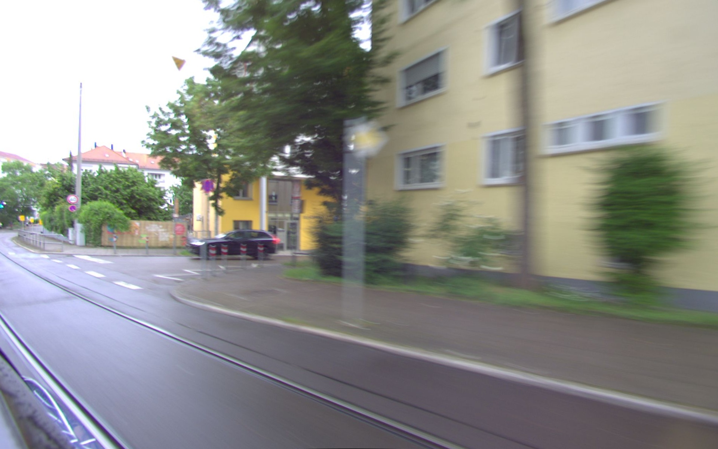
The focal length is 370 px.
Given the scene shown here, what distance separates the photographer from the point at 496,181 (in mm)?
9880

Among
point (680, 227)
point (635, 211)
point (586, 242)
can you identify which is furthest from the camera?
point (586, 242)

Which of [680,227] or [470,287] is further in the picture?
[470,287]

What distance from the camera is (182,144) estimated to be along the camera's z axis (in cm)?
2163

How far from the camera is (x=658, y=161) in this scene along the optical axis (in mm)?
5719

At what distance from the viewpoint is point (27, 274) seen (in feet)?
42.7

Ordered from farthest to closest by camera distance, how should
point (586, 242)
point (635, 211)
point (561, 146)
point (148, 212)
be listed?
point (148, 212) → point (561, 146) → point (586, 242) → point (635, 211)

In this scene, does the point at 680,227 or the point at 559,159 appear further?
the point at 559,159

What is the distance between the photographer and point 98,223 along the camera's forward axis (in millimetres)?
22651

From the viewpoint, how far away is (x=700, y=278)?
6274mm

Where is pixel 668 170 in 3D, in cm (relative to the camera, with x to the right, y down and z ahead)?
(478, -78, 566)

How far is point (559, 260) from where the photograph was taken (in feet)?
27.1

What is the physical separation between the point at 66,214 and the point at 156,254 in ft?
36.3

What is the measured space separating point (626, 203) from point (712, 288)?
7.17 feet

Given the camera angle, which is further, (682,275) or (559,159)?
(559,159)

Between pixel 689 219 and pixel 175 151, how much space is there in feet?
67.6

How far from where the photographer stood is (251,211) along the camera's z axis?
29712 millimetres

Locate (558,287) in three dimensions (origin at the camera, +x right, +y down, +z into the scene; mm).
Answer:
(4011, 1221, 7299)

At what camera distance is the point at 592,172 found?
7730 mm

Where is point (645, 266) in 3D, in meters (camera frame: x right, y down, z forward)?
(4.59, 0.66, 5.87)

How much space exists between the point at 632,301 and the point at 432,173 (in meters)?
7.39

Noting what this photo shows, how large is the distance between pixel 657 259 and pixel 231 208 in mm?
27248

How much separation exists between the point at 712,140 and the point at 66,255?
25.6 metres
